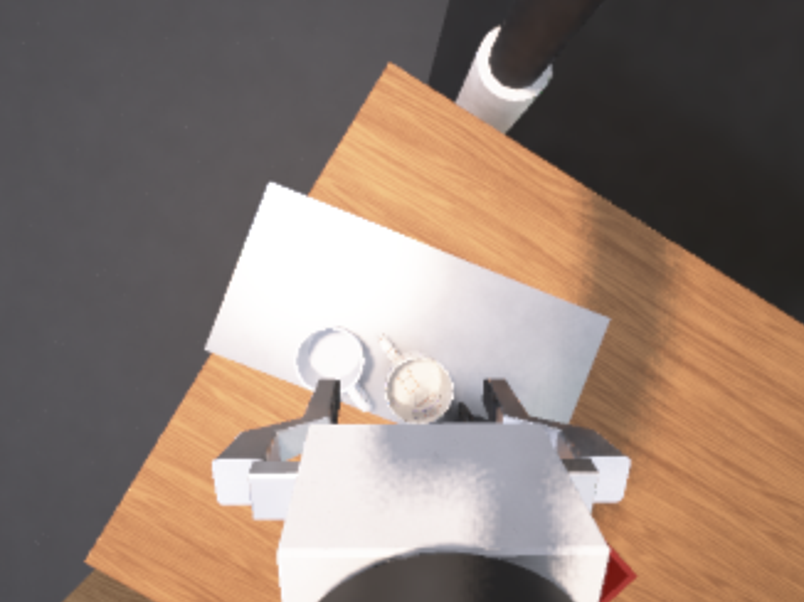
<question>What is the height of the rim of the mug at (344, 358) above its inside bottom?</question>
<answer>6.2 centimetres</answer>
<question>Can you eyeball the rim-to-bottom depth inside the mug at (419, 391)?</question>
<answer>6.1 centimetres</answer>
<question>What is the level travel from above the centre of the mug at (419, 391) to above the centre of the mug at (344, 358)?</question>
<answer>10.1 centimetres</answer>
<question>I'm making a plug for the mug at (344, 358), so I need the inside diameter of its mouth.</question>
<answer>6.9 centimetres</answer>
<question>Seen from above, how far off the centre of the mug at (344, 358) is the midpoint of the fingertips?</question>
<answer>7.4 centimetres</answer>
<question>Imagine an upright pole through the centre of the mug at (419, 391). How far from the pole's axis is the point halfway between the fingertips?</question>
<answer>7.9 centimetres</answer>
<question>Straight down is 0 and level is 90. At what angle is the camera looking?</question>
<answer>4 deg</answer>
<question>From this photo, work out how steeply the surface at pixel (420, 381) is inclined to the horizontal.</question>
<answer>0 deg</answer>
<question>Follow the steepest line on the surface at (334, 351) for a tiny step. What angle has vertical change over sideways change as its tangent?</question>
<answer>0 deg</answer>
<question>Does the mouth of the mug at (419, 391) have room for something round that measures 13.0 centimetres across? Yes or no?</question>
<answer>No</answer>
